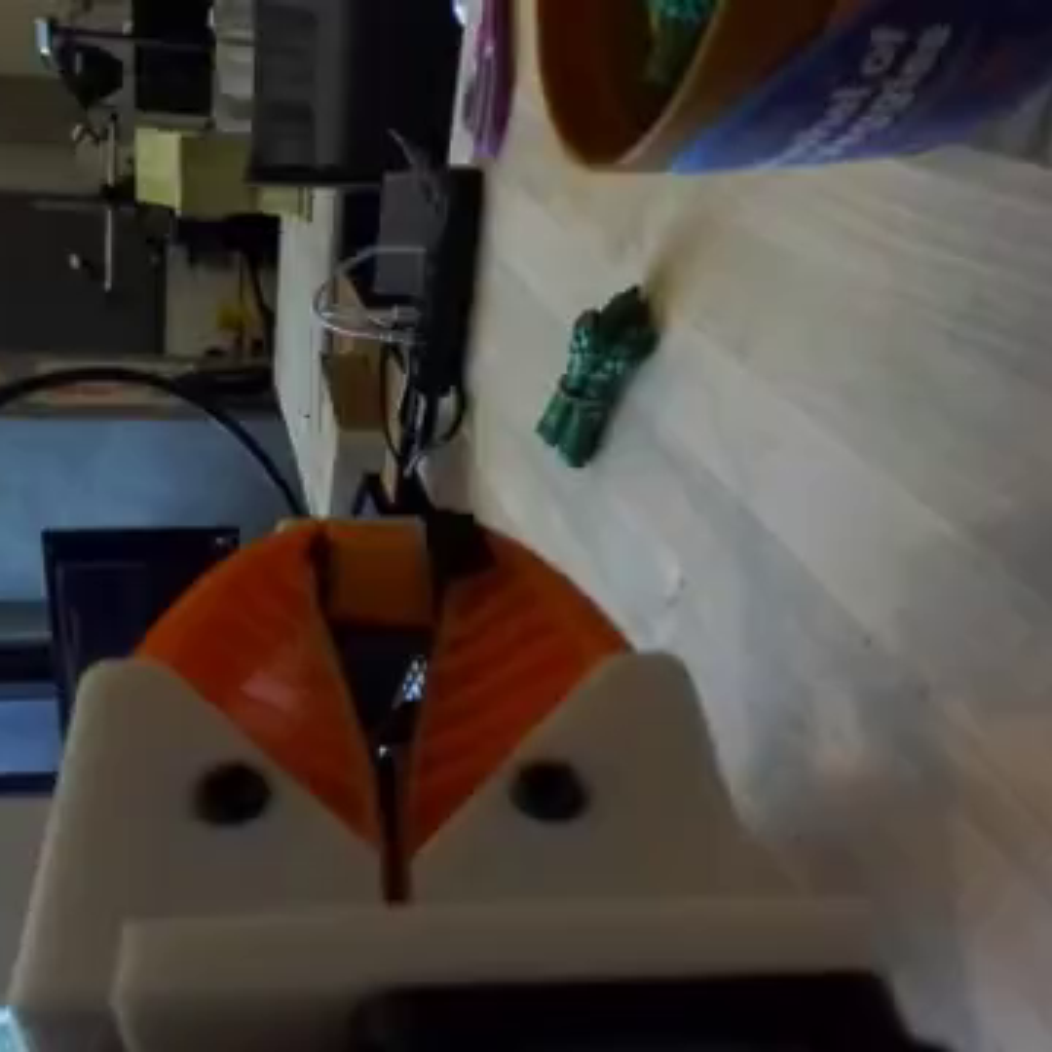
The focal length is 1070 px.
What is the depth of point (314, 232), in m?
2.70
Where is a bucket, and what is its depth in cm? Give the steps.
Location: (828, 83)
Edge pixels: (544, 86), (1035, 86)
Size in pixels = 1035 - 544 = 491 px
Real size ~ 12.3 cm
Distance from the camera = focal length * real size / size in pixels = 1070 * 12.3 / 491 = 26.8 cm
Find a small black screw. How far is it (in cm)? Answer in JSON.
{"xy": [547, 787], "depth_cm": 12.5}
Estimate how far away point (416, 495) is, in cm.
89.0
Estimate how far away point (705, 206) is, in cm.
44.3
